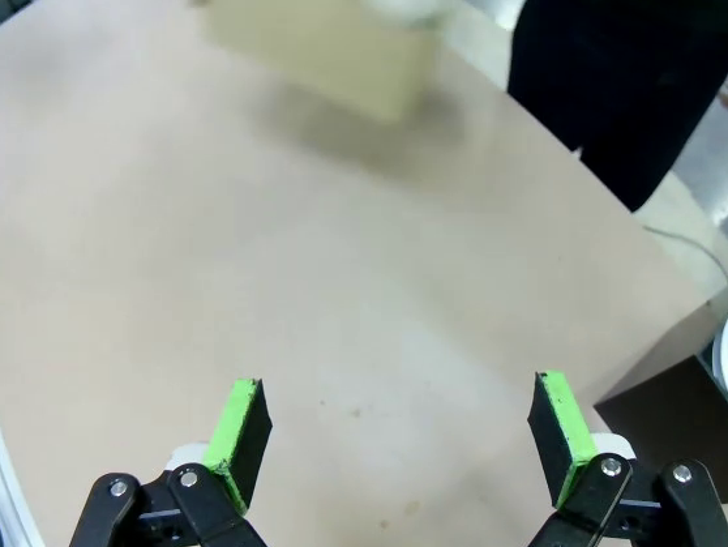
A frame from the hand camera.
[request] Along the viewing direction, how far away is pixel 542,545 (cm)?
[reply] 7.1 cm.
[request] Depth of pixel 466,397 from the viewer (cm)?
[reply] 33.6 cm.
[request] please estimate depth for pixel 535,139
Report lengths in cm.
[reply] 43.8 cm.
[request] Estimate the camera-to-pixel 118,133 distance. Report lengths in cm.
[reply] 46.6 cm.
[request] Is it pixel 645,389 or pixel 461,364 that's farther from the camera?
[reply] Pixel 461,364.
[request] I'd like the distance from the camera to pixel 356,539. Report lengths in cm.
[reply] 29.6 cm.
